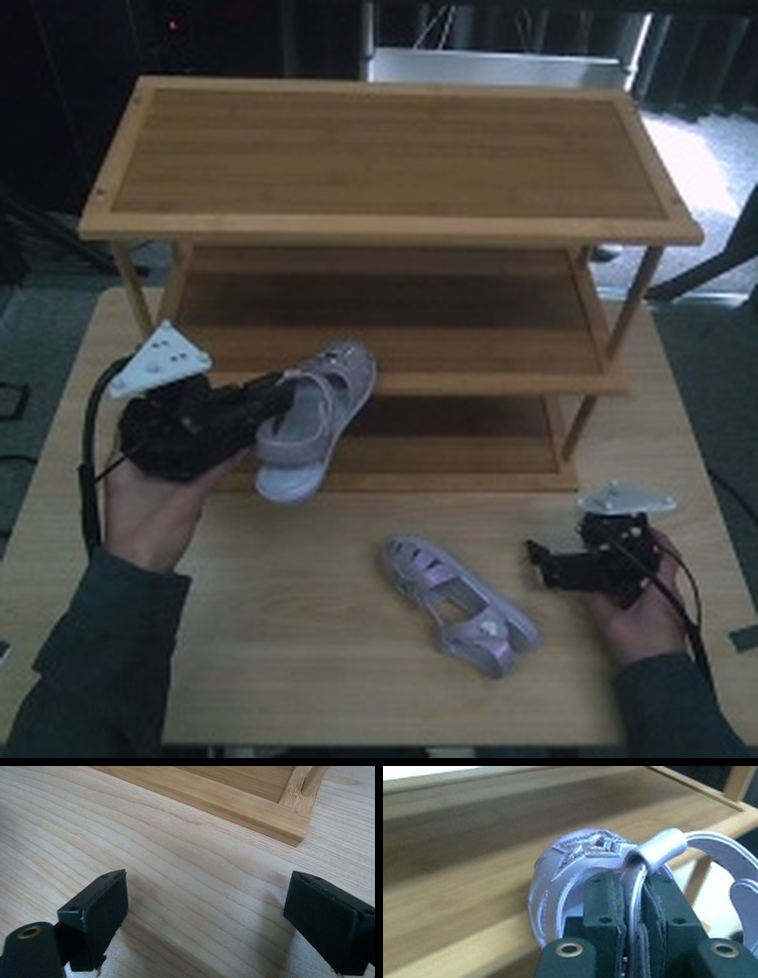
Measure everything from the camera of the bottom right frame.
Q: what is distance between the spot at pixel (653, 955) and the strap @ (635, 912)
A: around 16 millimetres
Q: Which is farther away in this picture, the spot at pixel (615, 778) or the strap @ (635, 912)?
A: the spot at pixel (615, 778)
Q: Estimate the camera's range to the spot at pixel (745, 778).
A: around 344 millimetres
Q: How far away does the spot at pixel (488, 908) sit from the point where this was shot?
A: around 187 millimetres
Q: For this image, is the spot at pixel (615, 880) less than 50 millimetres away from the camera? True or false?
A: false
